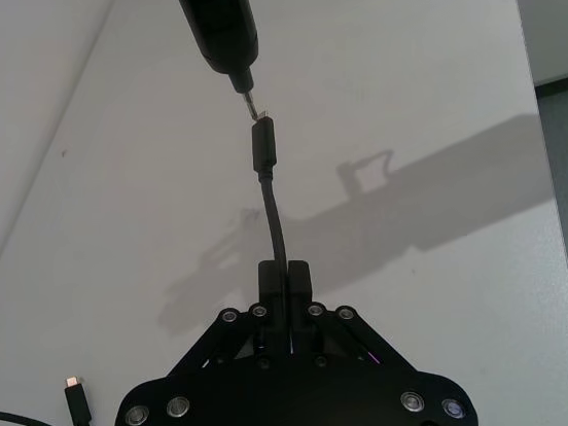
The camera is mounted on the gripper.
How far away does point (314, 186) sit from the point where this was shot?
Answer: Estimated at 31.8 centimetres.
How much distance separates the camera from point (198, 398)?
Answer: Roughly 9.9 centimetres from the viewpoint.
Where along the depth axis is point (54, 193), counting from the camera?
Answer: Roughly 40.9 centimetres.
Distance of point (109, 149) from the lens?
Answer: Roughly 42.4 centimetres from the viewpoint.
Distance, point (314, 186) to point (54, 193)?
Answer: About 27.7 centimetres.
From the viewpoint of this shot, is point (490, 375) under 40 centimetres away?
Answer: yes
